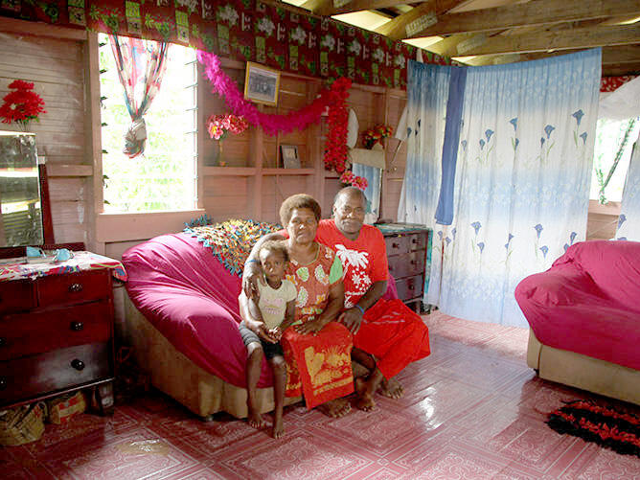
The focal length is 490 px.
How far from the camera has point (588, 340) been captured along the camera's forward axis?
318cm

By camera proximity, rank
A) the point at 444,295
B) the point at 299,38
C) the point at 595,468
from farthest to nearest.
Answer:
the point at 444,295 > the point at 299,38 > the point at 595,468

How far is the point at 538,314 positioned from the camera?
3403 mm

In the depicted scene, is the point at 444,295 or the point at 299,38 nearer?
the point at 299,38

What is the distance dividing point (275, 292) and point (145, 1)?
2.14 m

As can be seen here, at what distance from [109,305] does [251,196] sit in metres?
1.69

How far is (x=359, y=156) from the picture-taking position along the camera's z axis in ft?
16.2

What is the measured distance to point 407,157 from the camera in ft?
17.4

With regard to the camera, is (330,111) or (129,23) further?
(330,111)

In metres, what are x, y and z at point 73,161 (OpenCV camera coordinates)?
(-1.61, -0.51, 3.21)

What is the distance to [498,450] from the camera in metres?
2.57

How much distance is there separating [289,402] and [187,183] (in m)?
1.89

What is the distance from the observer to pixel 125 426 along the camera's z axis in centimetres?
272

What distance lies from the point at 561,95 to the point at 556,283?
1.83m

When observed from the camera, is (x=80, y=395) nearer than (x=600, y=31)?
Yes

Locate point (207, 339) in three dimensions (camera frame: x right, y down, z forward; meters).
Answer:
(-0.59, 0.52, 2.57)

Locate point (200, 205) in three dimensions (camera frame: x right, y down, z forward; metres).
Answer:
(-0.92, -0.27, 3.80)

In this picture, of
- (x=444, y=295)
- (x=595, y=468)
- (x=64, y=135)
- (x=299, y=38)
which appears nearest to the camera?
(x=595, y=468)

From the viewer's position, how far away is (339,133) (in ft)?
15.2

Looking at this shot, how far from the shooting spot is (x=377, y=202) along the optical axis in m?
5.31

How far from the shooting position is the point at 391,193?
18.3 ft

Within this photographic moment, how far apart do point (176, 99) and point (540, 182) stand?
10.6 feet

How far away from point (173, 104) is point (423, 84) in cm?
269
